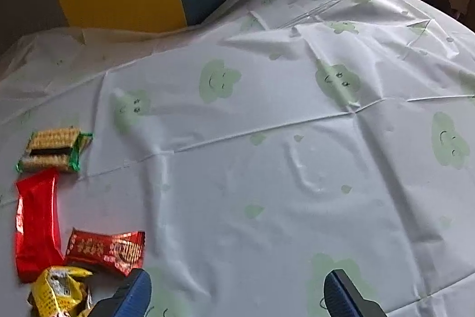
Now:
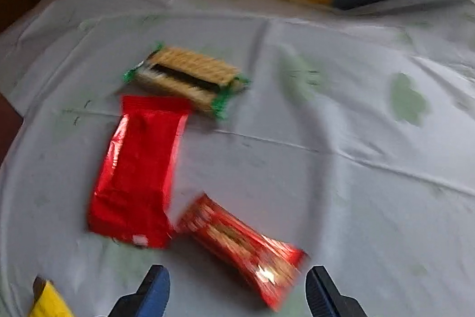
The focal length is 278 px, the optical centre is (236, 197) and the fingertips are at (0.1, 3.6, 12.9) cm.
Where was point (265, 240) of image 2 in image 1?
[115, 238]
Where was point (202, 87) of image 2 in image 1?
[60, 153]
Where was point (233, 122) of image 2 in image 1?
[86, 168]
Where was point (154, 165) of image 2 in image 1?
[43, 221]
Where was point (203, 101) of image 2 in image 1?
[62, 163]
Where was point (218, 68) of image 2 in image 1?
[67, 134]
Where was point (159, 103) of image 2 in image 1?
[37, 178]
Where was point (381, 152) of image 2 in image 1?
[196, 134]
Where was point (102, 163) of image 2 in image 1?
[16, 234]
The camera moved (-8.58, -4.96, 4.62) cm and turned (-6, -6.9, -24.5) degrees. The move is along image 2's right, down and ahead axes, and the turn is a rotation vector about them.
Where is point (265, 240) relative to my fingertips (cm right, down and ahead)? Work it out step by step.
Match in image 1: (115, 238)
Lens distortion: too large to triangulate
Depth by eye ≈ 16.1 cm
Right of the camera = (x - centre x) · depth / focal length = (265 - 236) · 16.1 / 278 = 1.7 cm
Down from the camera = (y - centre y) · depth / focal length = (240 - 197) · 16.1 / 278 = 2.5 cm
From the fingertips = (right, down, depth) - fingertips = (1.7, 2.5, 16.1) - (0.1, 3.6, 12.9) = (1.6, -1.1, 3.2) cm
Would the fingertips close on that exact spot? no
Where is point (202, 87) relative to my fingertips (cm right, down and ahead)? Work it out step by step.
Match in image 1: (60, 153)
Lens distortion: too large to triangulate
Depth by eye ≈ 20.9 cm
Right of the camera ≈ -2.7 cm
Down from the camera ≈ -8.8 cm
From the fingertips = (right, down, depth) - fingertips = (-2.7, -8.8, 20.9) - (0.1, 3.6, 12.9) = (-2.8, -12.4, 8.0) cm
Would the fingertips close on that exact spot? no
